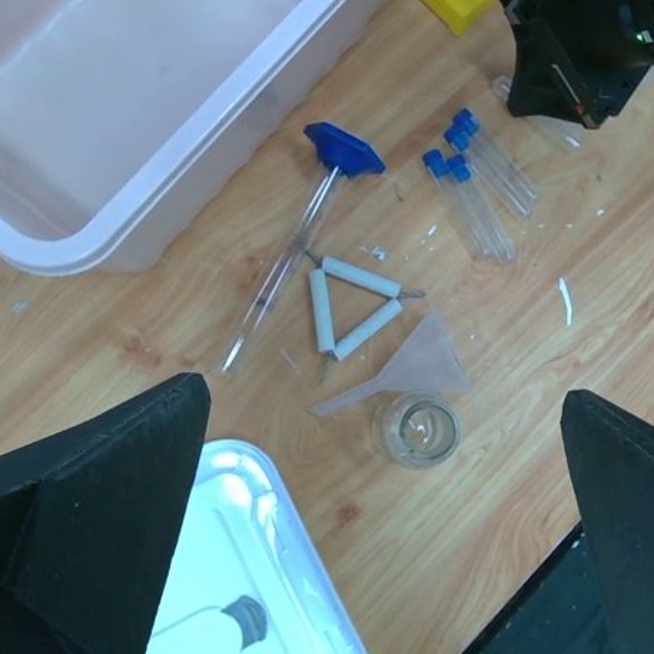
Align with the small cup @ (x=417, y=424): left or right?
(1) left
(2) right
2
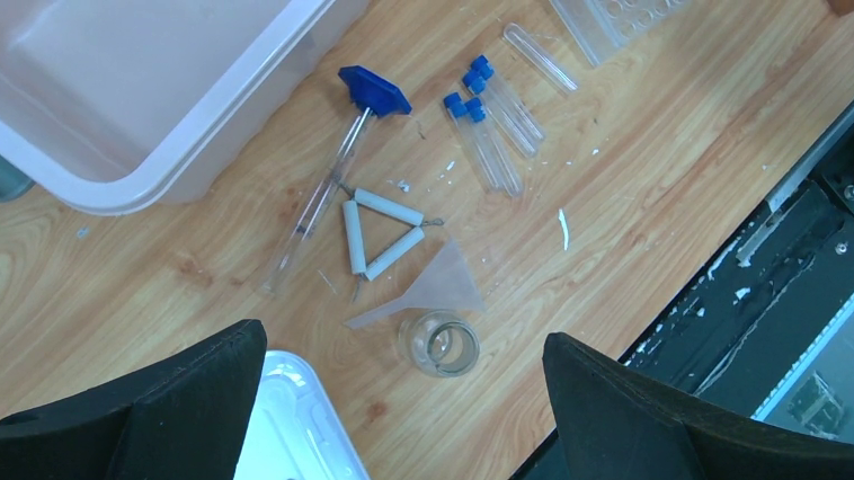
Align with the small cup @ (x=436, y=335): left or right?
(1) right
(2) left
1
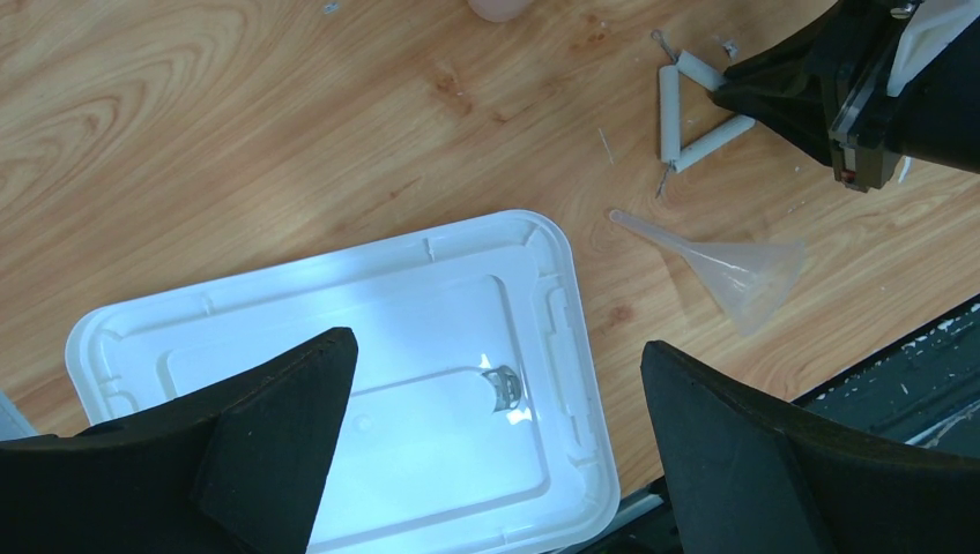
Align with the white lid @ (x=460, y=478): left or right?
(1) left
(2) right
1
